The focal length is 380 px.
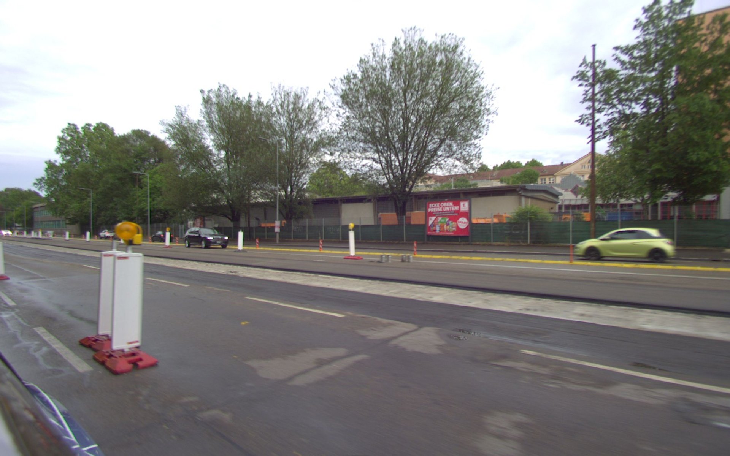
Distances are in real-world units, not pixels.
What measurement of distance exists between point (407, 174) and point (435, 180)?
3.98 metres

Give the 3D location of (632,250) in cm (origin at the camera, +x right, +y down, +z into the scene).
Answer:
(1158, 100, 1608)

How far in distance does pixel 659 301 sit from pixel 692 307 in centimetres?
60

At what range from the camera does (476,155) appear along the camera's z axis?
99.4 ft

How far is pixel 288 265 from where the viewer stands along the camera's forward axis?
54.0 feet

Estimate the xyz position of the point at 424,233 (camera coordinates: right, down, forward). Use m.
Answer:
(5.25, 0.57, 30.38)

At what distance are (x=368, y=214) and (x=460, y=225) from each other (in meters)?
21.5

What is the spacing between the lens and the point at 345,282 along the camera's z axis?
11.7m

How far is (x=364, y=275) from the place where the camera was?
12.2 meters

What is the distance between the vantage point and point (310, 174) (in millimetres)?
39566

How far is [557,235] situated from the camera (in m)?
24.0

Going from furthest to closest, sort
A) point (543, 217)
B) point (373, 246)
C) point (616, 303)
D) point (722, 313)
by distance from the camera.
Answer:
point (373, 246)
point (543, 217)
point (616, 303)
point (722, 313)

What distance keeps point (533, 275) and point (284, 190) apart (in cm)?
3077

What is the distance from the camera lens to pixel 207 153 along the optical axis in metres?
44.7

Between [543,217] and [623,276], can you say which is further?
[543,217]

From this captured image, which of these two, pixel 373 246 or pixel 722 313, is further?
pixel 373 246

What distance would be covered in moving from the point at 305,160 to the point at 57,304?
102ft

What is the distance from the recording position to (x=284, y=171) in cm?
4323

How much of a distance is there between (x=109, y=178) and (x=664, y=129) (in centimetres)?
8736

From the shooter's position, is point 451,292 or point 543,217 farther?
point 543,217

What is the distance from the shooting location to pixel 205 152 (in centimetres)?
4453

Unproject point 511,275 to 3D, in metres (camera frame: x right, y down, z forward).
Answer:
(4.56, 1.42, 11.38)

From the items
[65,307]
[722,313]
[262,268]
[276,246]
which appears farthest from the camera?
[276,246]
